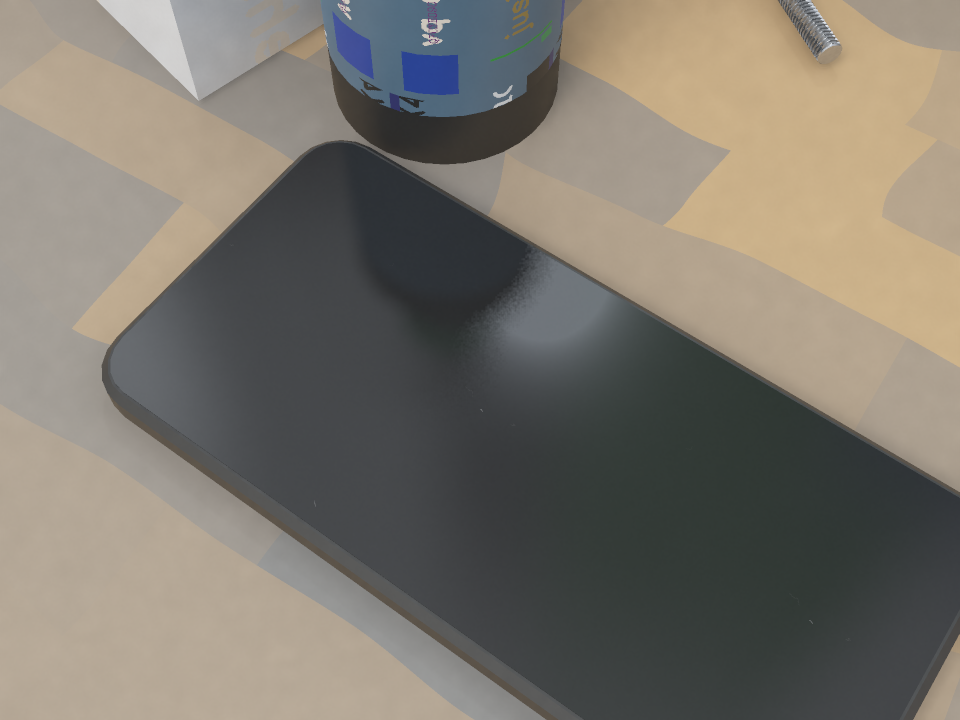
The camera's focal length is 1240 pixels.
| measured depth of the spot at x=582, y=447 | 8.6 in |
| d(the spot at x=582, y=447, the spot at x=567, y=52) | 4.0 in |
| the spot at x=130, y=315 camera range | 9.5 in |
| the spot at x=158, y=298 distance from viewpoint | 9.2 in |
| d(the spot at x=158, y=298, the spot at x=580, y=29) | 4.5 in |
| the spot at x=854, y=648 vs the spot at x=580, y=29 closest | the spot at x=854, y=648 |
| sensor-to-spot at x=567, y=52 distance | 10.8 in |
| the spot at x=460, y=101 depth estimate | 9.5 in |
